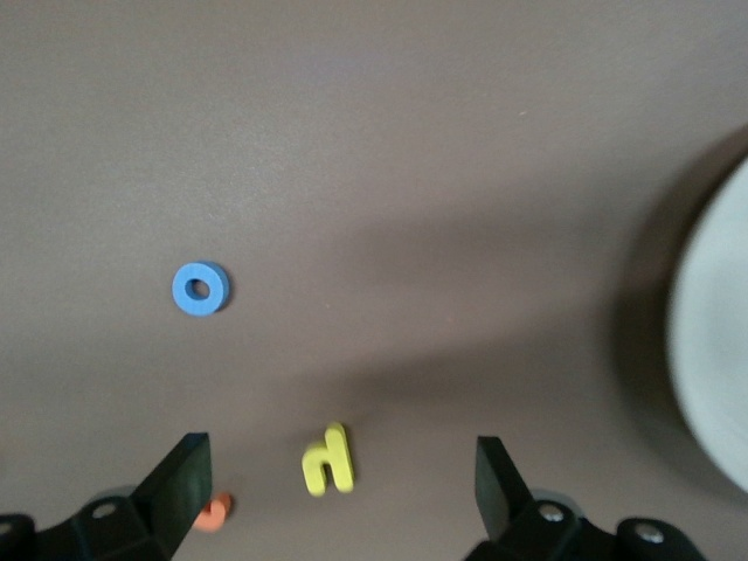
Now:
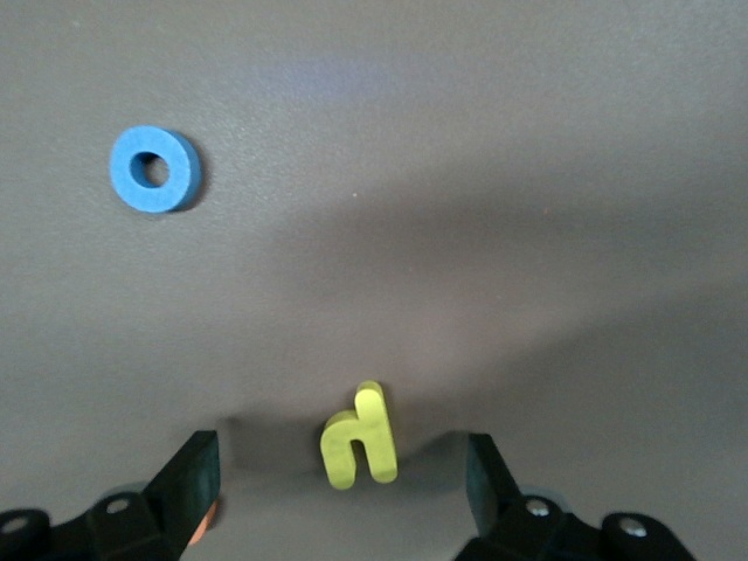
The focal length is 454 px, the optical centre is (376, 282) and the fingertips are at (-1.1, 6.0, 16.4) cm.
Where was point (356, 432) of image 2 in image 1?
[325, 457]
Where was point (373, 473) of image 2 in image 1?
[337, 486]
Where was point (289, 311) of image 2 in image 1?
[283, 375]
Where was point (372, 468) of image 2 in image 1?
[336, 482]
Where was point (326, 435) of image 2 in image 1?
[306, 459]
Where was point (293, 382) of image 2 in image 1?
[284, 422]
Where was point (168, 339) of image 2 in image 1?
[203, 394]
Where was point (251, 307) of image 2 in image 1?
[259, 373]
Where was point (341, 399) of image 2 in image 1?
[317, 433]
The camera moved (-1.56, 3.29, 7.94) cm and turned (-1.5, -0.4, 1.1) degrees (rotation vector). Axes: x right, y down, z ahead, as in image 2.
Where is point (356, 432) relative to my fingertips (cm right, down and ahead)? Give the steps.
Match in image 1: (325, 457)
Lens distortion: small, but the parallax is too slight for a reliable depth
Depth by eye ~ 14.7 cm
Right of the camera = (x - centre x) * depth / focal length = (356 - 376) * 14.7 / 454 = -0.6 cm
Down from the camera = (y - centre y) * depth / focal length = (432 - 282) * 14.7 / 454 = 4.9 cm
Offset = (right, down, depth) - fingertips = (-0.6, 4.9, 14.7) - (-1.1, 6.0, 16.4) = (0.5, -1.1, -1.7) cm
If I closed now, would that point be between the fingertips? maybe
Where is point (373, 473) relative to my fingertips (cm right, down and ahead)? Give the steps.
Match in image 1: (337, 486)
Lens distortion: small
With the camera's turn undone = (337, 486) rotated by (1.5, 0.4, -1.1) degrees = (344, 472)
Shift in x = 344 - 373 = -29 px
Pixels from centre = 344 - 376 = -32 px
Depth = (focal length * move right - pixels from centre * move ahead) / shift = (454 * (-1.56) - (-32) * 7.94) / (-29) = (-708.24 - (-254.08)) / (-29) = -454.16 / (-29) = 15.7 cm
Right of the camera = (x - centre x) * depth / focal length = (373 - 376) * 15.7 / 454 = -0.1 cm
Down from the camera = (y - centre y) * depth / focal length = (473 - 282) * 15.7 / 454 = 6.6 cm
Offset = (right, down, depth) - fingertips = (-0.1, 6.6, 15.7) - (-1.1, 6.0, 16.4) = (1.0, 0.6, -0.7) cm
If I closed now, would that point be between the fingertips? yes
